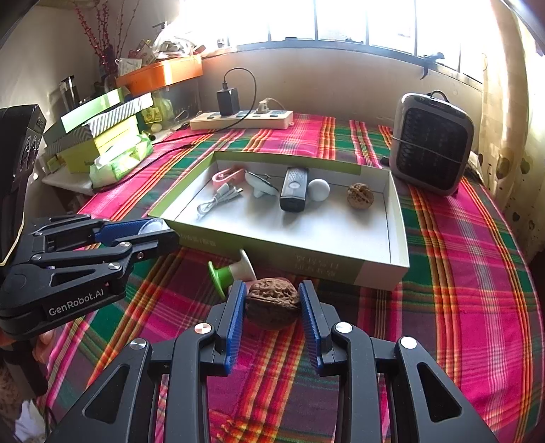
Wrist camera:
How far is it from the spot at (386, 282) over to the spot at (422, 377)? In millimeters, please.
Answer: 113 millimeters
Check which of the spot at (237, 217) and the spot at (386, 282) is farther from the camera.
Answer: The spot at (237, 217)
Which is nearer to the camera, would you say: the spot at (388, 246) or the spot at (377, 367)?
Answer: The spot at (377, 367)
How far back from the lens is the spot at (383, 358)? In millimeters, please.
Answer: 60 millimeters
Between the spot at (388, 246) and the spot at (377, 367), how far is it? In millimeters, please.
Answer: 153 millimeters
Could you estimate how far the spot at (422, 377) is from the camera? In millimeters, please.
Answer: 46 millimeters
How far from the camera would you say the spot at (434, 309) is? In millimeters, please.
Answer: 139 millimeters
